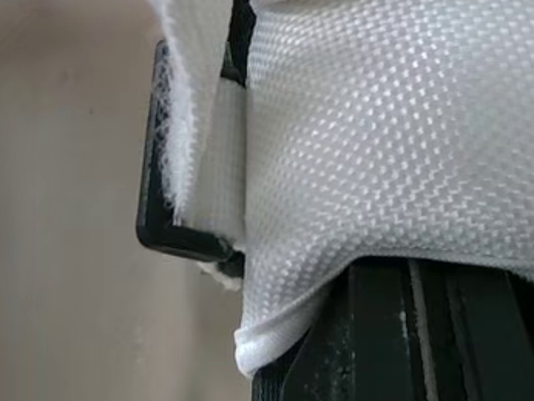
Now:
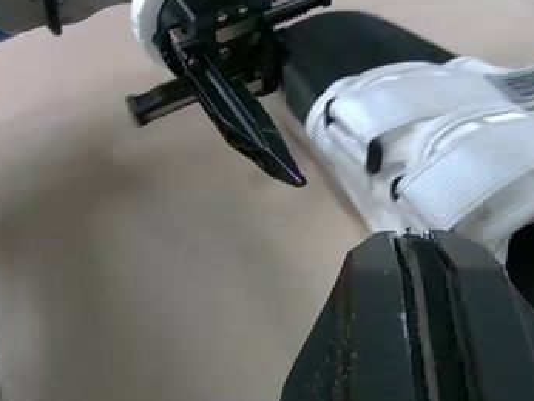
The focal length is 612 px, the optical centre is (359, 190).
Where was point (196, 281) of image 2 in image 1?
[63, 182]
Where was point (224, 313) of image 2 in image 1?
[70, 246]
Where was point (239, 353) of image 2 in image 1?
[59, 322]
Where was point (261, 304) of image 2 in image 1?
[116, 246]
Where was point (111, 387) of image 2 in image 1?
out of view
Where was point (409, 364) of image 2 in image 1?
on the gripper
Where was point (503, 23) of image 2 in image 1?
out of view
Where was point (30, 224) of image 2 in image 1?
out of view
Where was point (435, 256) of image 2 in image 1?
on the gripper
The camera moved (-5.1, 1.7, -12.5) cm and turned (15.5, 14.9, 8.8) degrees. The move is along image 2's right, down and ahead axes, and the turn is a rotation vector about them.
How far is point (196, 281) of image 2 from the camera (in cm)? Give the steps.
Same point in image 1: (63, 182)
Lens distortion: small
With the camera's turn undone = (63, 182) rotated by (-15.5, -14.9, -8.8) degrees = (-173, 439)
Shift in x = -173 - 196 = -369 px
Pixels from centre = -173 - 359 = -532 px
Depth = (focal length * move right - pixels from centre * move ahead) / shift = (612 * (-5.1) - (-532) * (-12.5)) / (-369) = (-3121.2 - 6650) / (-369) = -9771.2 / (-369) = 26.5 cm
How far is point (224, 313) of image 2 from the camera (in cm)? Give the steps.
Same point in image 1: (70, 246)
Lens distortion: small
With the camera's turn undone = (70, 246) rotated by (-15.5, -14.9, -8.8) degrees = (-165, 523)
Shift in x = -165 - 224 = -389 px
Pixels from centre = -165 - 359 = -524 px
Depth = (focal length * move right - pixels from centre * move ahead) / shift = (612 * (-5.1) - (-524) * (-12.5)) / (-389) = (-3121.2 - 6550) / (-389) = -9671.2 / (-389) = 24.9 cm
